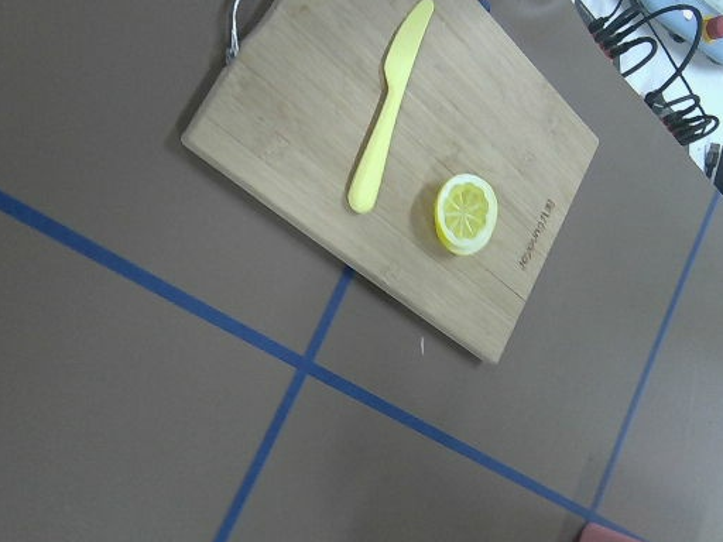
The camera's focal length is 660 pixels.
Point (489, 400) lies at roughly 61 cm from the camera.
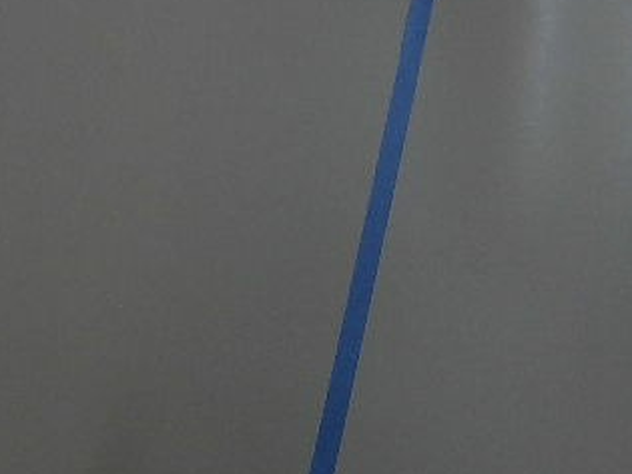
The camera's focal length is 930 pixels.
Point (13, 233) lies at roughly 37 cm from the camera.
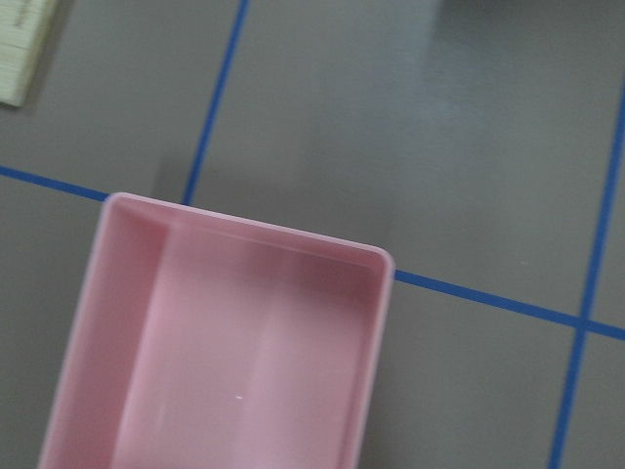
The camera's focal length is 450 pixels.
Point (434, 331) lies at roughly 43 cm from the camera.
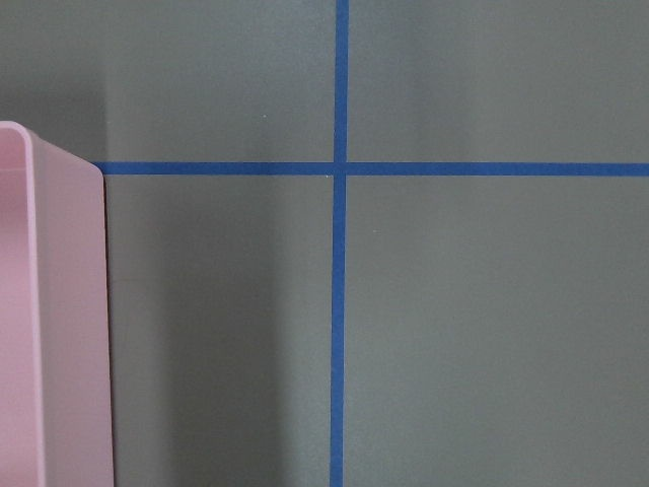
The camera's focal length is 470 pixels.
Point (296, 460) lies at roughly 37 cm from the camera.
